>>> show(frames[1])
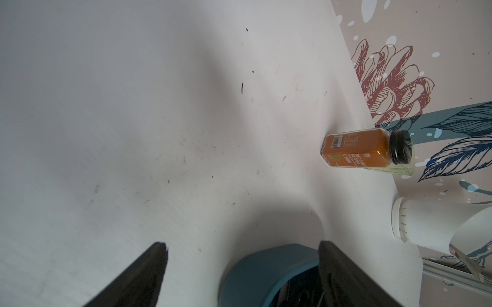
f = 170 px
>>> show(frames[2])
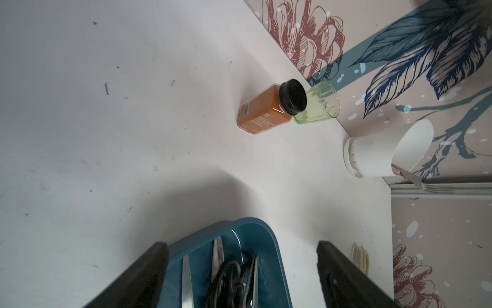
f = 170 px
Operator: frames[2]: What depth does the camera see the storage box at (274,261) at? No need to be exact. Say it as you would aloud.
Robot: two hundred twenty millimetres
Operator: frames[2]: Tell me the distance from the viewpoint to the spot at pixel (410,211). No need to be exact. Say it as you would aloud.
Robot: seven hundred three millimetres
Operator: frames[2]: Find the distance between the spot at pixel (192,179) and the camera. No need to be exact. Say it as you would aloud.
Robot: two hundred thirty-five millimetres
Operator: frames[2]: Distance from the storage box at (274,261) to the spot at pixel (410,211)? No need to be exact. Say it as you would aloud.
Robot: eight hundred thirteen millimetres
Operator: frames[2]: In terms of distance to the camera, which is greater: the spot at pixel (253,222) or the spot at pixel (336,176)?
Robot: the spot at pixel (336,176)
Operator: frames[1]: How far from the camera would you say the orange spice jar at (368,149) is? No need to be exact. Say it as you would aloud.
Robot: two hundred forty-four millimetres
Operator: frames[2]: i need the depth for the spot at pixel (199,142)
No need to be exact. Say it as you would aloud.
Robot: two hundred fifty millimetres
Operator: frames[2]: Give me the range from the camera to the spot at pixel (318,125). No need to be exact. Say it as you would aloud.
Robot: four hundred sixty-three millimetres
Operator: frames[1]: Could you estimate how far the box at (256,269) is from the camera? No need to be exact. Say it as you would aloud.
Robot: one hundred sixty-three millimetres
